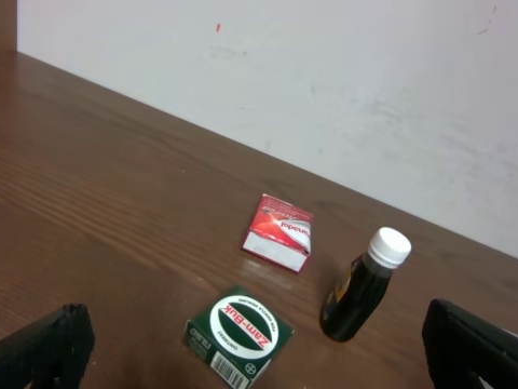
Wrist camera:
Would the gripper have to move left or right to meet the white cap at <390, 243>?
right

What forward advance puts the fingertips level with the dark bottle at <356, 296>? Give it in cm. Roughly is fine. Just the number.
16

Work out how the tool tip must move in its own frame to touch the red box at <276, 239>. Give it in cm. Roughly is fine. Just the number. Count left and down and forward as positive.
[-3, 13, 24]

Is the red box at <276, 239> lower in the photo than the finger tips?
no

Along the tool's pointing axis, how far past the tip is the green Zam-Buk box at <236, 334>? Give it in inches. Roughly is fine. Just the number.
5

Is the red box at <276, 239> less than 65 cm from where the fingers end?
yes

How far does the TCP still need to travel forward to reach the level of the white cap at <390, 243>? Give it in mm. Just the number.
162

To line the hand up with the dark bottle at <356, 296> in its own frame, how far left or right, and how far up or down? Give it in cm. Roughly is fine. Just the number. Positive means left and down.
[-9, 14]

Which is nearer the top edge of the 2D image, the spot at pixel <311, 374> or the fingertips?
the fingertips

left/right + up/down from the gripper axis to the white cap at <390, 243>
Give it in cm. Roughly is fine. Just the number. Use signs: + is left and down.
[-11, 8]

